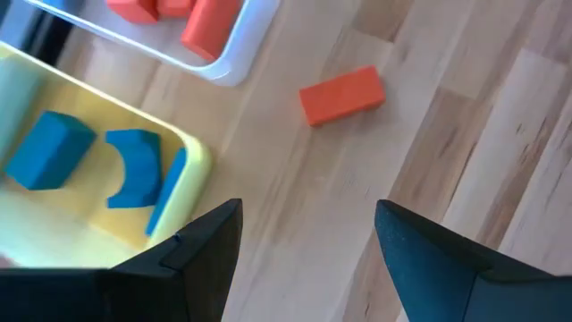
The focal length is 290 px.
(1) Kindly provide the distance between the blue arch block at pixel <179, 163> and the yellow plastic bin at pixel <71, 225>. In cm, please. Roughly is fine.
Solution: 12 centimetres
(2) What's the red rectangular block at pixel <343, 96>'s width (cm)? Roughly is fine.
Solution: 3 centimetres
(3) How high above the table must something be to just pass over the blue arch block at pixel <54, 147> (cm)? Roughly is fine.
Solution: 3 centimetres
